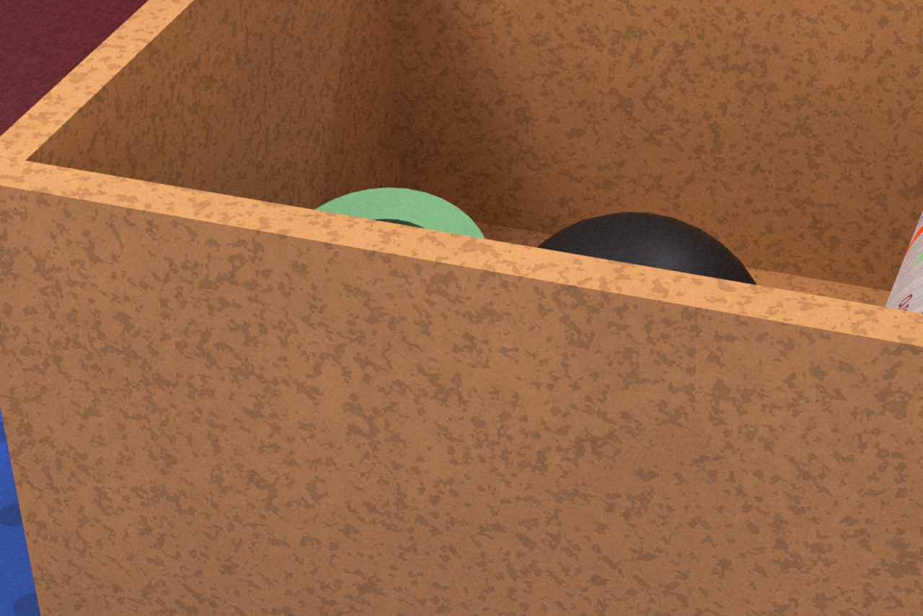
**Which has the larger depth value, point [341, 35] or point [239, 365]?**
point [341, 35]

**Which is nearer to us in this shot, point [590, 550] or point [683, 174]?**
point [590, 550]

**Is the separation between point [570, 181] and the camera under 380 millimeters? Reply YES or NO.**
NO

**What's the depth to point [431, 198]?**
485 millimeters

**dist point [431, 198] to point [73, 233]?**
101 millimeters

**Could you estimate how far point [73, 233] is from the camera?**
411 millimeters

